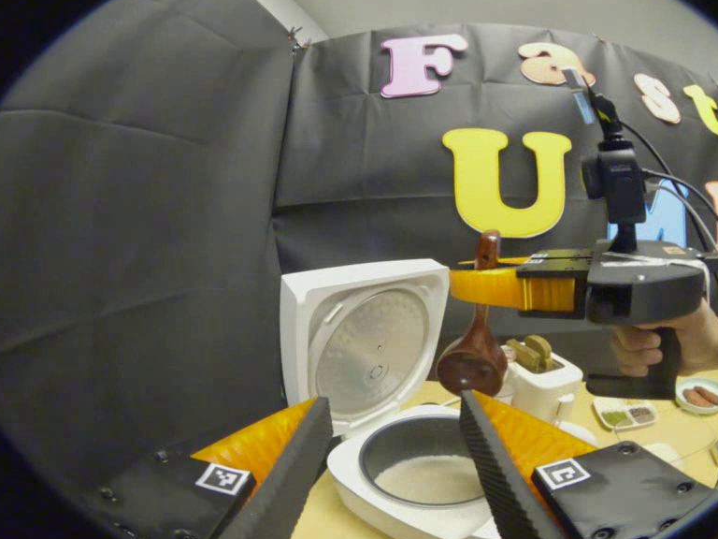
Prompt: Which lies at a shorter distance from the camera: the spot at [208, 330] or the spot at [315, 461]? Answer in JSON.
Response: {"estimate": "spot at [315, 461]"}

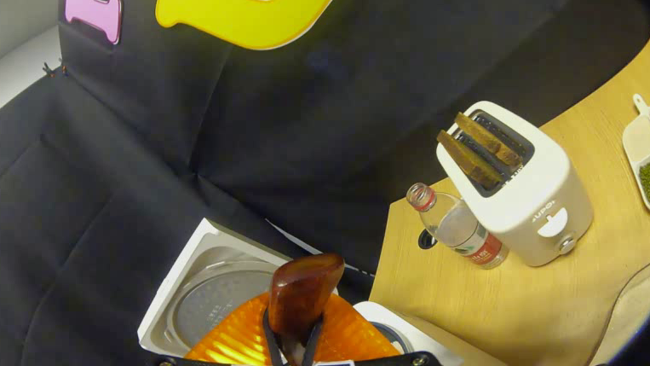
Prompt: Which lies at a shorter distance from the camera: the spot at [463, 208] or the spot at [479, 112]? Answer in JSON.
Response: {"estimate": "spot at [463, 208]"}

